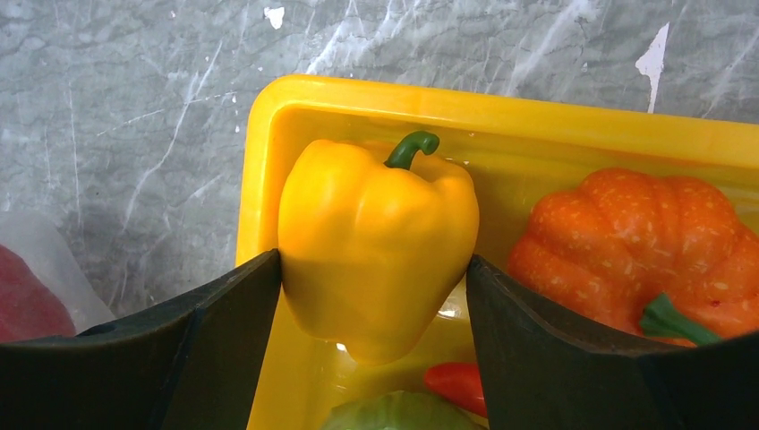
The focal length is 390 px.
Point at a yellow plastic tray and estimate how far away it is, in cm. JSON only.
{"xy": [609, 138], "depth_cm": 11.3}
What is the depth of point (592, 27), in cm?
16.5
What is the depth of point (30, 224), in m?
0.256
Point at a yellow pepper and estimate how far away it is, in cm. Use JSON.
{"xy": [380, 219], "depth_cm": 12.0}
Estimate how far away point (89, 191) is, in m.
0.241
